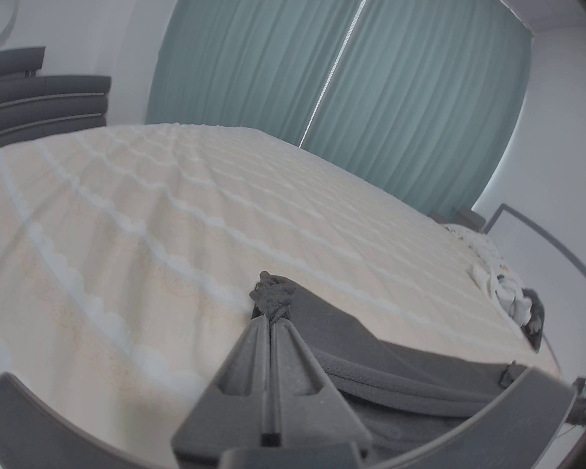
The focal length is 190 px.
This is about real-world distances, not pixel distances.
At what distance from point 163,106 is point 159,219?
2.03 metres

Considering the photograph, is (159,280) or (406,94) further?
(406,94)

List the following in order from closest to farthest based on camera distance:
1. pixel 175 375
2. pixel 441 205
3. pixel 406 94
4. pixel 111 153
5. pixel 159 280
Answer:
pixel 175 375 < pixel 159 280 < pixel 111 153 < pixel 406 94 < pixel 441 205

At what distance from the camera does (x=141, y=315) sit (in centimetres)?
9.8

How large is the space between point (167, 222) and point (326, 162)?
1.00 meters

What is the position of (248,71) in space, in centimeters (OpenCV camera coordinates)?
(-31.8, -128.6, 116.5)

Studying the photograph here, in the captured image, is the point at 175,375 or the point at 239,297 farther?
the point at 239,297

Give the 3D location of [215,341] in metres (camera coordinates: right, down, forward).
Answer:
(-0.051, 0.074, 0.114)

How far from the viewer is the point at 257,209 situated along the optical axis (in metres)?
0.28

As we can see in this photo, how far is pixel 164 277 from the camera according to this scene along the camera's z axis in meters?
0.13

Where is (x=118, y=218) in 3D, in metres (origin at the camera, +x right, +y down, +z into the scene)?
(-0.171, -0.014, 0.140)

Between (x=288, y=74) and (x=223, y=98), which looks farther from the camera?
(x=223, y=98)

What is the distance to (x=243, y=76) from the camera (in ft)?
3.90

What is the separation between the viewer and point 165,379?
7.9 centimetres

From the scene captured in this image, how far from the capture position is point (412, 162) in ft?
4.54

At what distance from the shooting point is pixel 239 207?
0.26 meters

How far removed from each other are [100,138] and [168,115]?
1.73m

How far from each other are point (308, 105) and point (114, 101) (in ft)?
5.73

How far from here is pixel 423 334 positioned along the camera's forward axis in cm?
21.2

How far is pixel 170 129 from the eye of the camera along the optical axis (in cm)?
43.8

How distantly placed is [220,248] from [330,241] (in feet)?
0.56

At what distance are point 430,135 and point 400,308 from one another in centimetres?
165.2

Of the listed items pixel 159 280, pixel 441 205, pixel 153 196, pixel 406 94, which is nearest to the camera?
pixel 159 280
